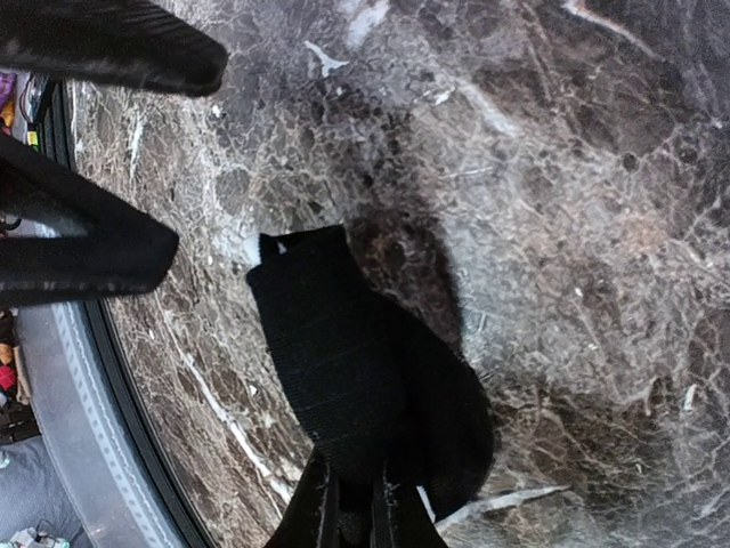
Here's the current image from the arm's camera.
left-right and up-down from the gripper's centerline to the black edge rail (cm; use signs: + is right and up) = -23.3, 8.0
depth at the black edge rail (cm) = 23.3
